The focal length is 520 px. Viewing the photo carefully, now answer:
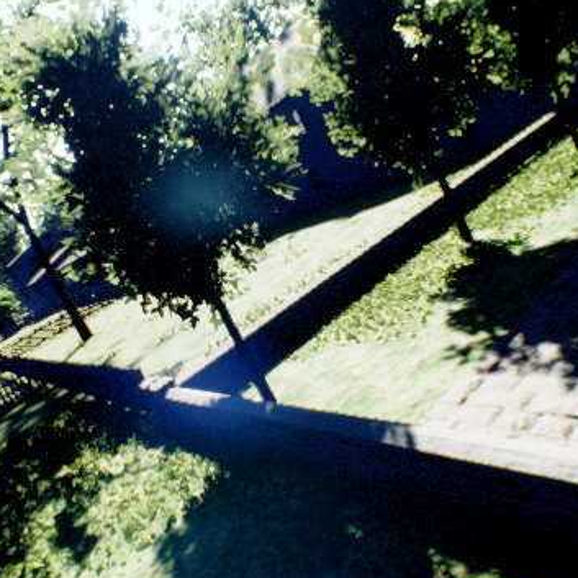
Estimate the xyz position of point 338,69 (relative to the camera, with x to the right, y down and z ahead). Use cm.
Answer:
(105, -508, 1237)

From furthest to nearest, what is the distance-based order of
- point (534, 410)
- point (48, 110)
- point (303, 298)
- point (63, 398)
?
1. point (63, 398)
2. point (303, 298)
3. point (48, 110)
4. point (534, 410)

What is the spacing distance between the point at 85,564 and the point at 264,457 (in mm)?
3019

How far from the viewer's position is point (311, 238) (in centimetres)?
2480

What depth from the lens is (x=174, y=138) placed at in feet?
24.1

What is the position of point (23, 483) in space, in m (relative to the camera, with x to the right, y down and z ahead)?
(-6.11, 4.48, 11.28)

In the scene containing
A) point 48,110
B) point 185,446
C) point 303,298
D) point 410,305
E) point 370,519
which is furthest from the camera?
point 303,298

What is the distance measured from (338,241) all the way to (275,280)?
3258mm

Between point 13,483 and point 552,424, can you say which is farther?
point 13,483

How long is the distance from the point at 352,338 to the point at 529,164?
1099cm

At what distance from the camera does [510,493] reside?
492 centimetres

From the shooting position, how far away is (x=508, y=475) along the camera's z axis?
483cm

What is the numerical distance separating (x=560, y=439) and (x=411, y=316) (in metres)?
4.80

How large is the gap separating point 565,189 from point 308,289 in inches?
271

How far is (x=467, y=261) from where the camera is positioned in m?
12.2

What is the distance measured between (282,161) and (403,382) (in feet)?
13.0

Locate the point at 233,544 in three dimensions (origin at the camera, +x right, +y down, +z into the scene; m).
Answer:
(-0.71, 3.08, 6.34)

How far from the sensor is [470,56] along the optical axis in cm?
1256

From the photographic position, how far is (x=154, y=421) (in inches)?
444

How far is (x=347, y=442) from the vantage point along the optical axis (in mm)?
6349

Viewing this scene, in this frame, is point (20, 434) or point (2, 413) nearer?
point (20, 434)

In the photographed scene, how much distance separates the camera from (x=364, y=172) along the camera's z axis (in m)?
30.4

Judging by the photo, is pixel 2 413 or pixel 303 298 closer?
pixel 303 298
